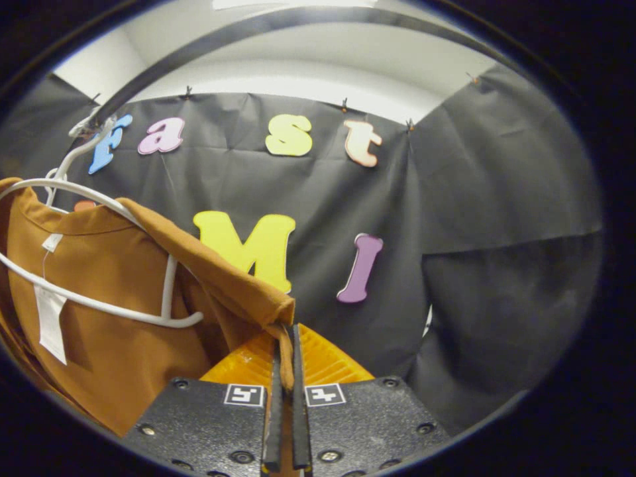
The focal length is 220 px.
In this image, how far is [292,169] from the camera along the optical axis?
764 millimetres

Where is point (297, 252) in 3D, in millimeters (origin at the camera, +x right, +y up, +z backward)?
(-67, -54, -705)

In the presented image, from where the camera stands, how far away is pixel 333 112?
0.91 meters

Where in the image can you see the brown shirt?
(116, 349)

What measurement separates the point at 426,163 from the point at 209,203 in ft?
3.24

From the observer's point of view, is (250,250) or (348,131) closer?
(250,250)

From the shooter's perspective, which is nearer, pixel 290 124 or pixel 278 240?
pixel 278 240

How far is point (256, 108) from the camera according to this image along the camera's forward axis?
78.2cm

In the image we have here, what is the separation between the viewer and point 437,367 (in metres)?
0.61

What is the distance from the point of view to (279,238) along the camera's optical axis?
0.69m

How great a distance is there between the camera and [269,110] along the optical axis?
79.4cm

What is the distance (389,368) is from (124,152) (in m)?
1.56

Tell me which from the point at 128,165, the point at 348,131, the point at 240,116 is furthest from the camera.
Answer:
the point at 348,131

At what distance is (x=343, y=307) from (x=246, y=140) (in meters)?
0.82

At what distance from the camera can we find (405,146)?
0.99 metres

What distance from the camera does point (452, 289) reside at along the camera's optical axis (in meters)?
0.65

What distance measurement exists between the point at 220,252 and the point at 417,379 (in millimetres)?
1003

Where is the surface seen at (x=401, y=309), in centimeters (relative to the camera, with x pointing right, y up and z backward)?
(34.9, -31.6, -77.5)
